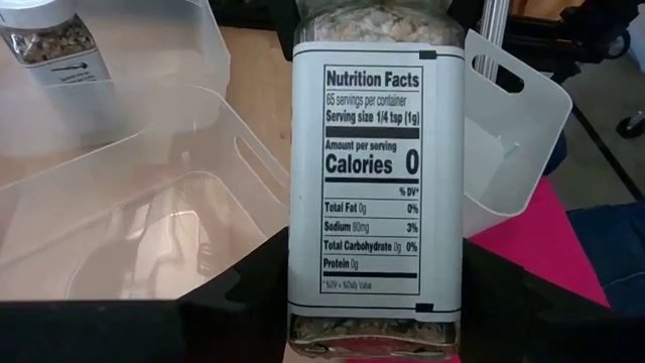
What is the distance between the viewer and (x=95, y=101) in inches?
8.70

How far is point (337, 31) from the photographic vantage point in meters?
0.076

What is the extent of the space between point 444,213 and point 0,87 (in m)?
0.355

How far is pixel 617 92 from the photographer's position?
1978 mm

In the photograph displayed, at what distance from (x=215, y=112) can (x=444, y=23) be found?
0.559 feet

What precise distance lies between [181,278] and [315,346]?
6.91 inches

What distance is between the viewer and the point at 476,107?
0.351 meters

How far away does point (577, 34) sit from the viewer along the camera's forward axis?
1.561 feet

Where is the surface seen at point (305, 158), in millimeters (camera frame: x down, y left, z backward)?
(-6, 5, -76)

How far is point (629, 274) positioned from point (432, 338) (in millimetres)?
557

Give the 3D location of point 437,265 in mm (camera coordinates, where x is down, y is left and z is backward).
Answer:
(18, -25, -72)

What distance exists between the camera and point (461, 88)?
3.02 inches

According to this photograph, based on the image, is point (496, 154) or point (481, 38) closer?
point (481, 38)

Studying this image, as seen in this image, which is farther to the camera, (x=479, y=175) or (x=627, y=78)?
(x=627, y=78)

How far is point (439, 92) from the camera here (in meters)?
0.075

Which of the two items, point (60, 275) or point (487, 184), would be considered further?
point (487, 184)

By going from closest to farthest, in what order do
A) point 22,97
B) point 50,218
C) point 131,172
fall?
point 22,97 → point 50,218 → point 131,172

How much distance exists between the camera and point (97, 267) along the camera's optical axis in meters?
0.211

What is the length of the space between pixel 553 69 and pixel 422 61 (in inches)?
21.71

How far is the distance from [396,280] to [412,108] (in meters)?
0.039

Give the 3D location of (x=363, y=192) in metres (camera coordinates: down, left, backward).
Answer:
(0.002, -0.009, -0.074)

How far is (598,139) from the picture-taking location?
66.67 inches

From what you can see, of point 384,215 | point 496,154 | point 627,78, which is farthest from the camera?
point 627,78
